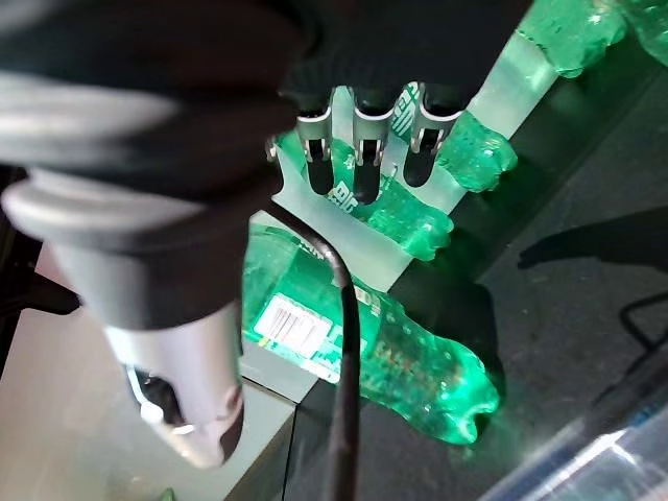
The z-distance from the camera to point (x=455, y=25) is 2.7 in.
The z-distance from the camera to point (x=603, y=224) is 7.8 in.
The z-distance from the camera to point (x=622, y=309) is 6.5 in.
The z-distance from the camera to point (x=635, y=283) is 6.6 in.
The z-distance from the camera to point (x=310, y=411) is 16.6 in.
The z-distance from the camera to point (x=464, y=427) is 7.5 in.
